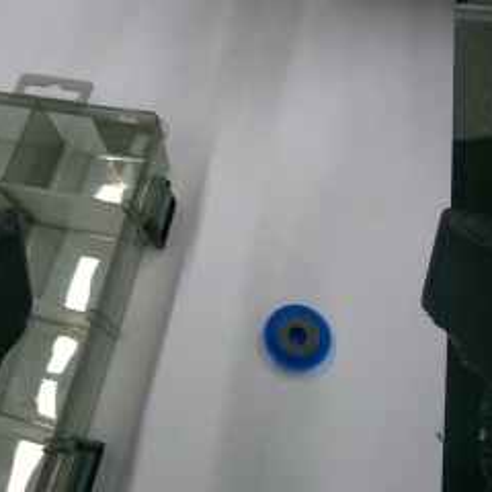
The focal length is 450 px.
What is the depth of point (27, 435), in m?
0.192
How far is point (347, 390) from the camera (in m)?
0.189
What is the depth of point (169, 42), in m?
0.278
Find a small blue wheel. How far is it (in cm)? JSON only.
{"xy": [298, 337], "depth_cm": 19.5}
